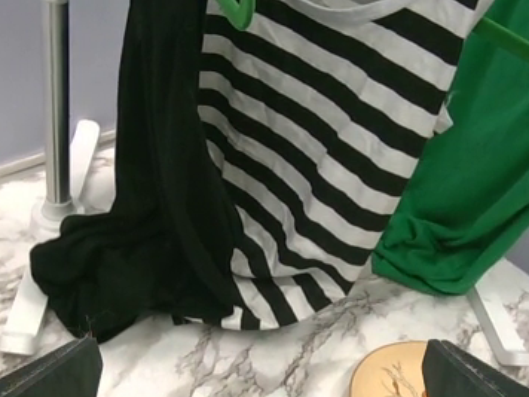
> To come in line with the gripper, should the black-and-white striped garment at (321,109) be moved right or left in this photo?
Left
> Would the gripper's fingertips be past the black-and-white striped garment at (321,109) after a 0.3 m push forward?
No
